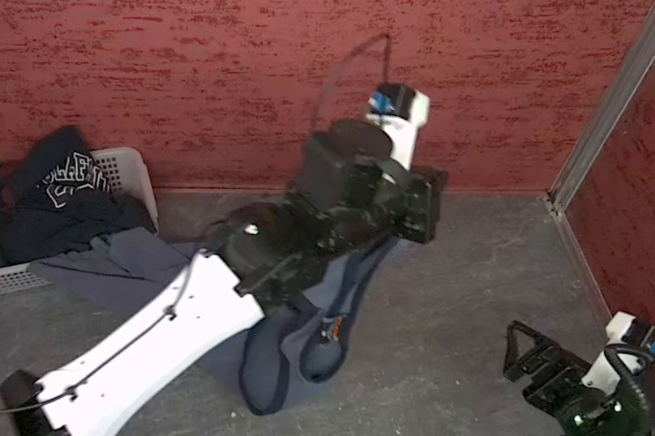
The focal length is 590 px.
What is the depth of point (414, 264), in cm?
113.5
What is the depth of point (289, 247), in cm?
47.0
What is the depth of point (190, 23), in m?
0.970
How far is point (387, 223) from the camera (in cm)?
54.9
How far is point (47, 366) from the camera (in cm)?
97.9
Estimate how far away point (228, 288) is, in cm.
46.5
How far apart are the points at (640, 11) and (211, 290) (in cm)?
94.4
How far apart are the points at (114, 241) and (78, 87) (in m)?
0.301
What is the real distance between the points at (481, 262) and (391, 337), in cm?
25.6
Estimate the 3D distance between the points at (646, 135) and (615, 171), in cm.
9.8
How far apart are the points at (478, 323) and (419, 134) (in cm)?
59.8
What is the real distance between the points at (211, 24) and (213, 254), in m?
0.613
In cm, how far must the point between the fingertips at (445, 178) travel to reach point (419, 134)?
10.3
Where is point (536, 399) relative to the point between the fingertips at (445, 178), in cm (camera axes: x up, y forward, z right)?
-24.5, 0.9, 10.4
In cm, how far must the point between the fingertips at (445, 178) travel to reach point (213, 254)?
30.1
